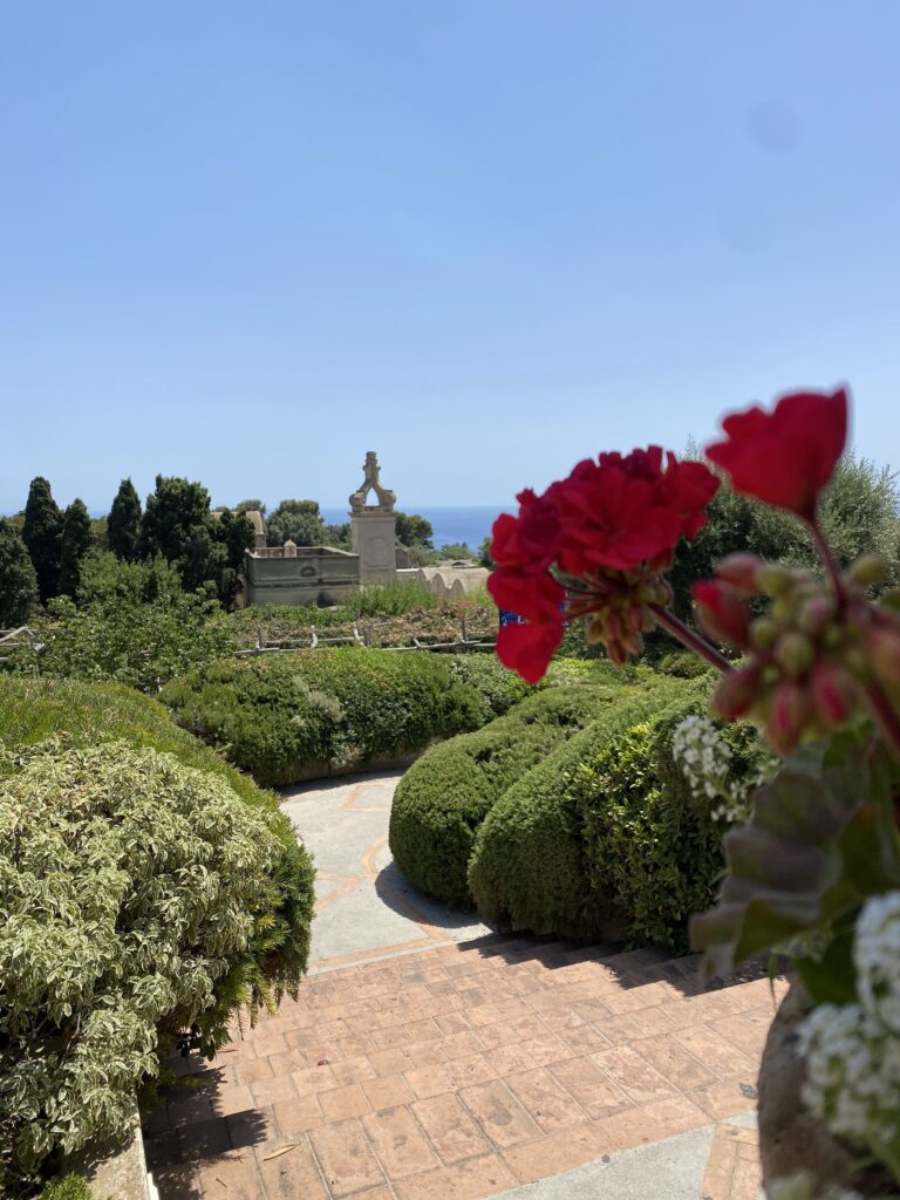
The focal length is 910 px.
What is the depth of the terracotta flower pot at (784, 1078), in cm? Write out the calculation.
Edges: (786, 992), (880, 1197)
Actual span ~ 21.2 cm
Span in pixels = sqrt((880 - 786)**2 + (1197 - 992)**2) = 226 px
Depth = focal length * actual span / span in pixels = 910 * 21.2 / 226 = 85.4 cm
